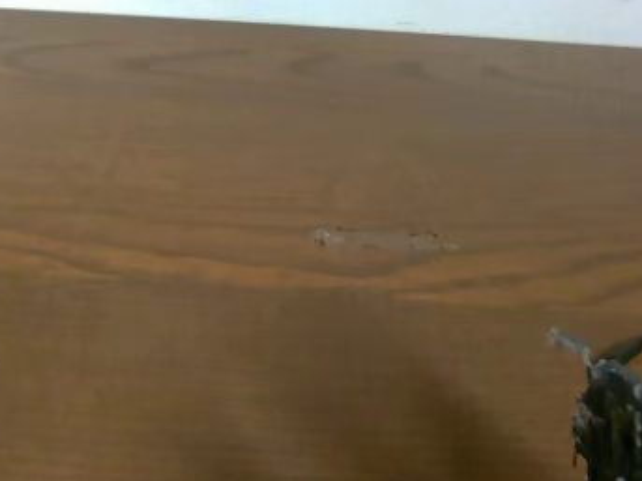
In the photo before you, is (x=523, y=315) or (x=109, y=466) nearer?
(x=109, y=466)

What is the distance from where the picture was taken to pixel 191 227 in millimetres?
340

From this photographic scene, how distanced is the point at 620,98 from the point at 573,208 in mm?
181

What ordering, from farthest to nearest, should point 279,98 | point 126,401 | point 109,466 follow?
point 279,98 → point 126,401 → point 109,466

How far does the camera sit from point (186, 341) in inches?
11.00

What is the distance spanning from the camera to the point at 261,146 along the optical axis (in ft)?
1.341

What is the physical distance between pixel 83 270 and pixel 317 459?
15.3cm

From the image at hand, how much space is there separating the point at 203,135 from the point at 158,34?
0.179m

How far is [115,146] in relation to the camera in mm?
392

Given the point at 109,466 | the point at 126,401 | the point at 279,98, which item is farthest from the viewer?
the point at 279,98

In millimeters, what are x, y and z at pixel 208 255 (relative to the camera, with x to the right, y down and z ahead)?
(-61, 8, 324)

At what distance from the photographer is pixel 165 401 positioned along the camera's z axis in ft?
0.838

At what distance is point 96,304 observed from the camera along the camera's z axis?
29.0 centimetres

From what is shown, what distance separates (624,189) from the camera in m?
0.411

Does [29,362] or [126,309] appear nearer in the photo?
[29,362]

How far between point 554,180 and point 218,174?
0.220 m

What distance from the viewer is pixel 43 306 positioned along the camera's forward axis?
0.286 m

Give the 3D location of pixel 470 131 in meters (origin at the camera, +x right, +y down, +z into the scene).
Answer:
(0.108, -0.079, 0.449)

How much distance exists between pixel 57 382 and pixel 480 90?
390 millimetres

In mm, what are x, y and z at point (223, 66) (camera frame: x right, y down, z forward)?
(-81, -145, 494)

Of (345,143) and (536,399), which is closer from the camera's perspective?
(536,399)

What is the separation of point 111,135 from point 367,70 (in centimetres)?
22.4

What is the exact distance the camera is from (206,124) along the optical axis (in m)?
0.423
